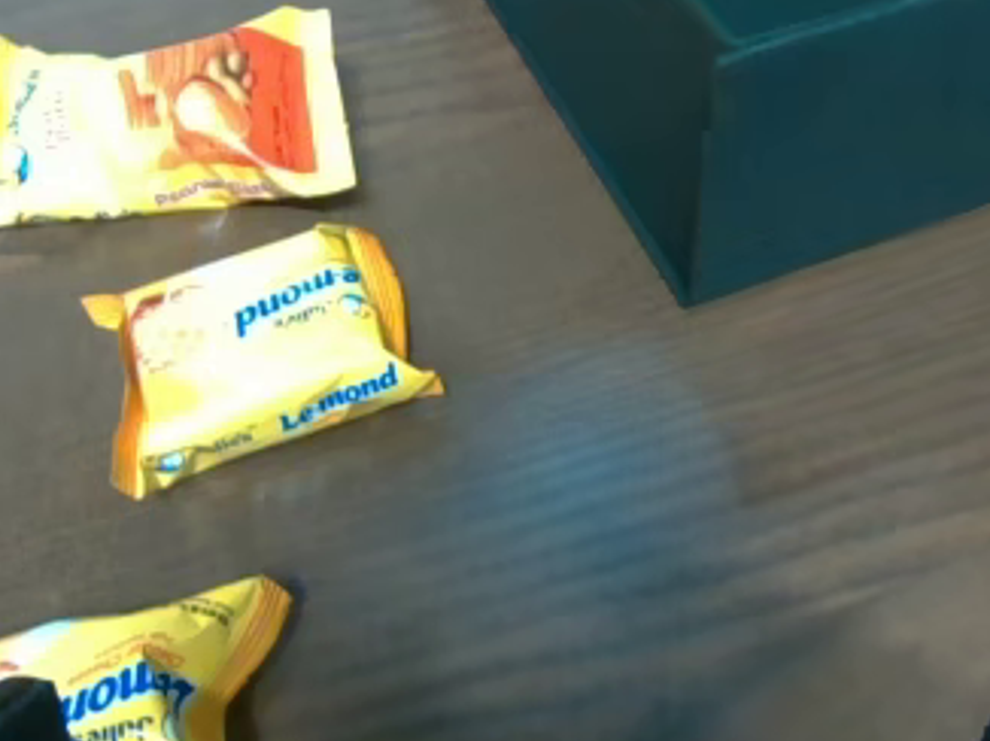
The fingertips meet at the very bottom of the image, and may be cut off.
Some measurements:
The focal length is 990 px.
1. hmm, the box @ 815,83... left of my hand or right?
right
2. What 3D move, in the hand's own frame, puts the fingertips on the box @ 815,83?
right 2.6 in, up 1.5 in, forward 5.8 in
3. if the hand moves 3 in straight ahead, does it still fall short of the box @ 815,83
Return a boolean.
true
